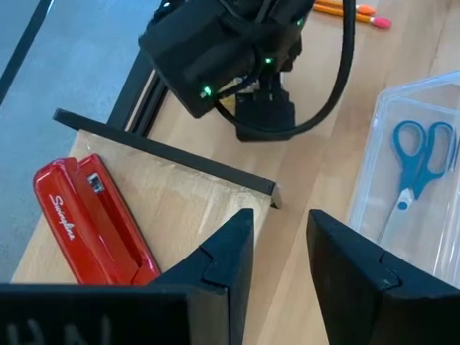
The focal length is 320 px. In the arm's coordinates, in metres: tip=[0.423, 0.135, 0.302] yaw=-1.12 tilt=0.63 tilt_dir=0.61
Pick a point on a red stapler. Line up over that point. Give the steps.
Red stapler: pixel (104, 249)
Where the gripper would land: (289, 249)
Offset right in the picture ≈ -0.129 m
Offset up in the picture ≈ -0.005 m
Picture right, in the arm's axes = (cos(yaw), sin(yaw)) = (cos(-1.12), sin(-1.12)) = (0.436, -0.900)
Picture up, in the arm's axes = (-sin(yaw), cos(yaw)) = (0.900, 0.436)
Move = offset right · picture right + offset up · picture up = -0.129 · (0.436, -0.900) + (-0.005) · (0.900, 0.436) = (-0.061, 0.114) m
Target = tip + move = (0.423, 0.135) + (-0.061, 0.114) = (0.362, 0.249) m
Length of the move = √((-0.061)² + 0.114²) = 0.129 m
Already lined up (within 0.02 m)? 0.129 ≥ 0.02, so no
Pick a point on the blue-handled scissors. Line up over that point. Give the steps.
Blue-handled scissors: pixel (418, 175)
Where the gripper would land: (289, 249)
Offset right in the picture ≈ 0.163 m
Offset up in the picture ≈ 0.088 m
Picture right, in the arm's axes = (cos(yaw), sin(yaw)) = (cos(-1.12), sin(-1.12)) = (0.436, -0.900)
Picture up, in the arm's axes = (-sin(yaw), cos(yaw)) = (0.900, 0.436)
Move = offset right · picture right + offset up · picture up = 0.163 · (0.436, -0.900) + 0.088 · (0.900, 0.436) = (0.150, -0.108) m
Target = tip + move = (0.423, 0.135) + (0.150, -0.108) = (0.573, 0.027) m
Length of the move = √(0.150² + (-0.108)²) = 0.185 m
Already lined up (within 0.02 m)? 0.185 ≥ 0.02, so no
